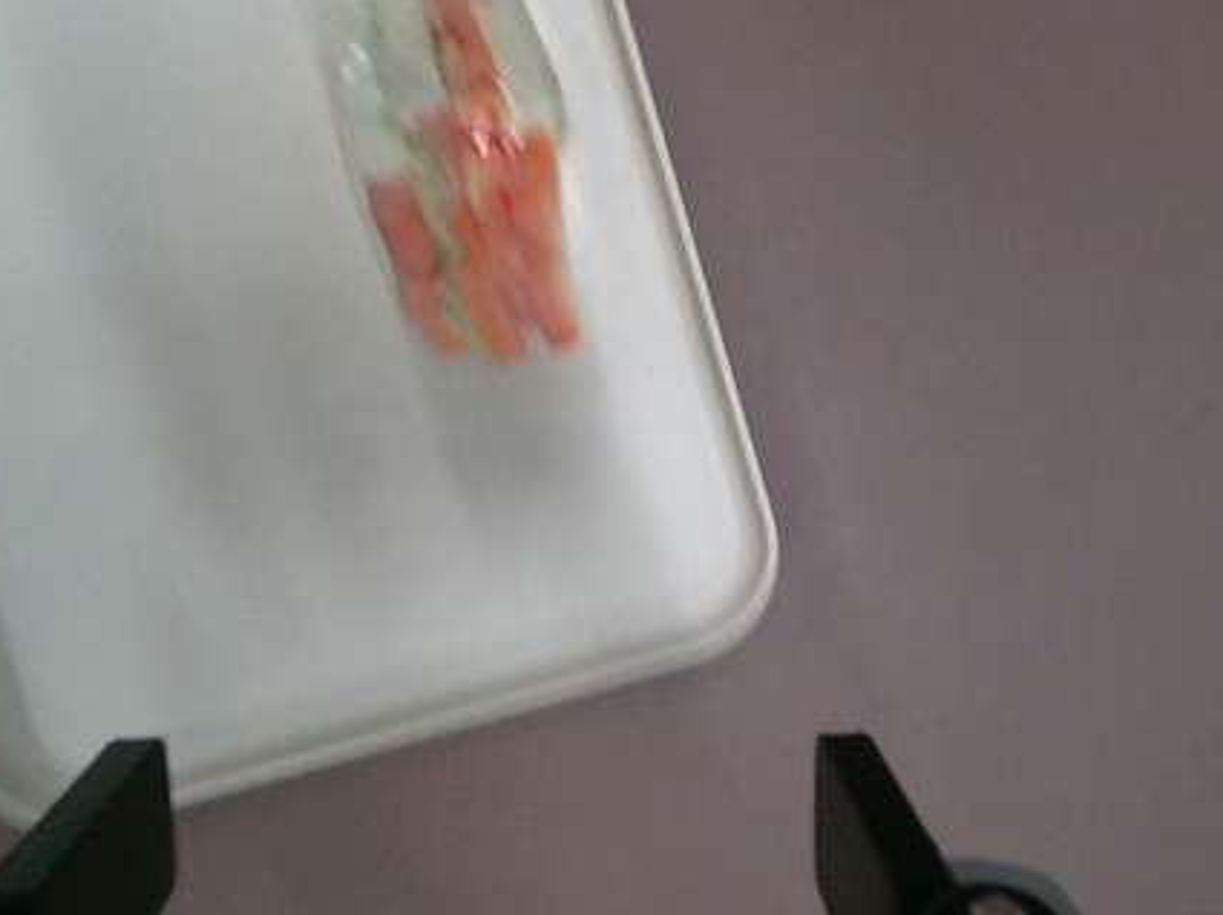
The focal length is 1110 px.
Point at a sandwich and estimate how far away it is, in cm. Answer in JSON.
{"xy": [461, 165], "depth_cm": 33.1}
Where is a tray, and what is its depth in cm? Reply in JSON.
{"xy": [76, 251], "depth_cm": 35.5}
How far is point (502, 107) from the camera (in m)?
0.33
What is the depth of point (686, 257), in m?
0.36
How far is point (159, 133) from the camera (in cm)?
35.5
